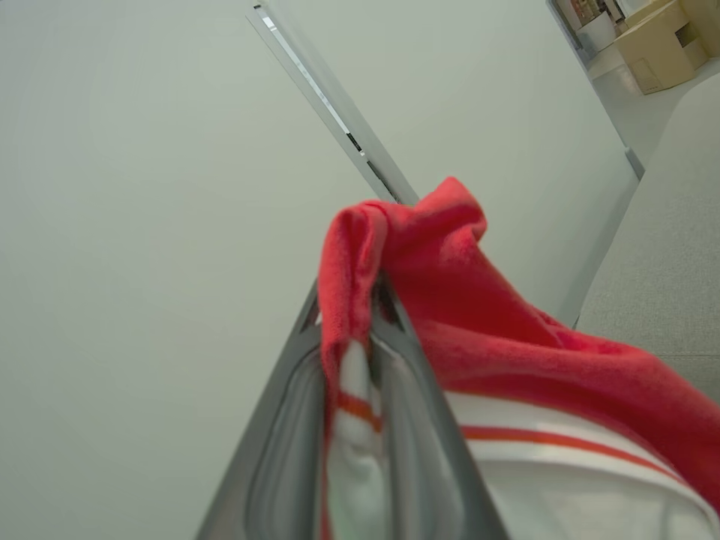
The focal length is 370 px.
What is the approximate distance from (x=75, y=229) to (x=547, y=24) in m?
1.359

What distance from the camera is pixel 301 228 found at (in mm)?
671

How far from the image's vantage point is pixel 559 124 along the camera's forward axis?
3.613 ft

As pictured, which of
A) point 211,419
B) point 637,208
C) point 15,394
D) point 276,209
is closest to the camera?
point 15,394

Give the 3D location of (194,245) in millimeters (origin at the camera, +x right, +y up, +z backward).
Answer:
(-264, 40, -570)

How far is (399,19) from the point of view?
837 mm

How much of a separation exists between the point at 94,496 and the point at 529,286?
989 millimetres

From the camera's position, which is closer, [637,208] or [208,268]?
[208,268]

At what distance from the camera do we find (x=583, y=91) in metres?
1.189

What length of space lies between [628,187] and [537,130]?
48.7cm

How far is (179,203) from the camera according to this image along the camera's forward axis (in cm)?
56.5

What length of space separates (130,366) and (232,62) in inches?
21.06

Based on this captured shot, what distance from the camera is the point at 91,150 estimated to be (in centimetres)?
50.8

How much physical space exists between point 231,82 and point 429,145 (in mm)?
442

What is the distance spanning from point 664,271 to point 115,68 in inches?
34.93

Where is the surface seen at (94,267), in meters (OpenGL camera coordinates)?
(-0.378, 0.005, -0.494)

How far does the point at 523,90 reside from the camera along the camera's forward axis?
1033 mm

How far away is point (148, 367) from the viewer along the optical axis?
0.515m

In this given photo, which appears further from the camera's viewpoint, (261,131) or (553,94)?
(553,94)

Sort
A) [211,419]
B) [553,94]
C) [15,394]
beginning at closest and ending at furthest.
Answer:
[15,394]
[211,419]
[553,94]

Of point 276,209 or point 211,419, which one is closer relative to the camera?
point 211,419

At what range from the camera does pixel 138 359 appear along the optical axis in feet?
1.669

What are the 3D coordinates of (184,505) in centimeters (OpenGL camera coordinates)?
(-26.5, -35.8, -51.4)
